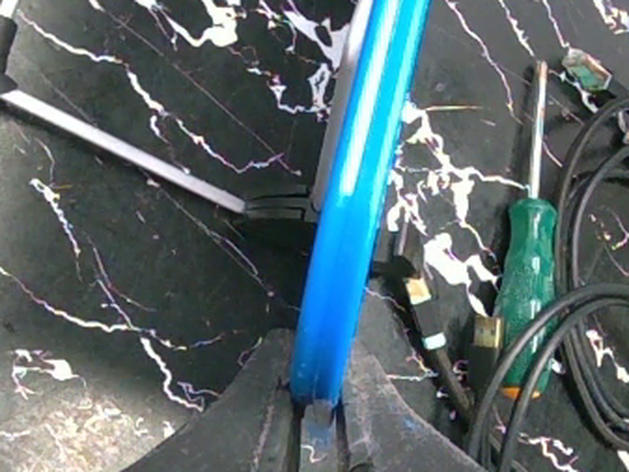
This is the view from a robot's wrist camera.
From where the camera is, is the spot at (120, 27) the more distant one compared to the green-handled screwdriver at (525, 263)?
no
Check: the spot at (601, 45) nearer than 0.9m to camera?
yes
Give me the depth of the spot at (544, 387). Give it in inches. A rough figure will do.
Looks like 14in.
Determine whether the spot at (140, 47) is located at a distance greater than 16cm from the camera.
yes
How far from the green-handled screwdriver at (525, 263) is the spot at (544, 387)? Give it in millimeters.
Around 54mm, point to point.
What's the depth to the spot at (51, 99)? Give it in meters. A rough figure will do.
Depth: 0.26m.
